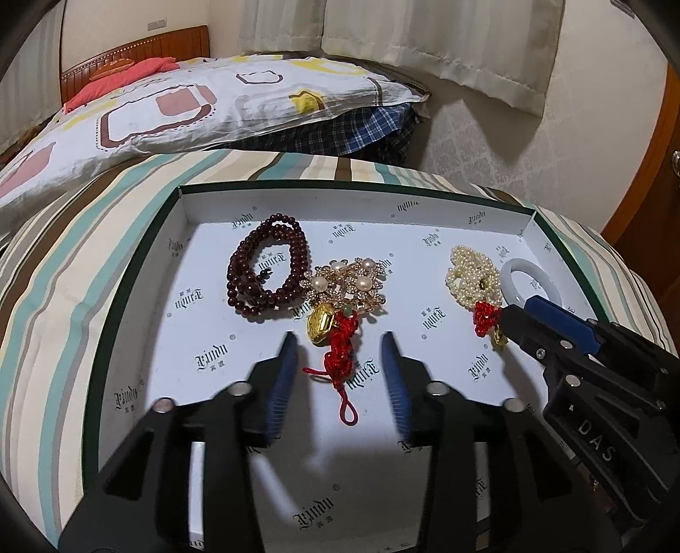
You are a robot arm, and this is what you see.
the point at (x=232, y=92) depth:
0.438 m
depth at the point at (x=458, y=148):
0.738 m
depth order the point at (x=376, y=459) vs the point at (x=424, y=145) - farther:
The point at (x=424, y=145)
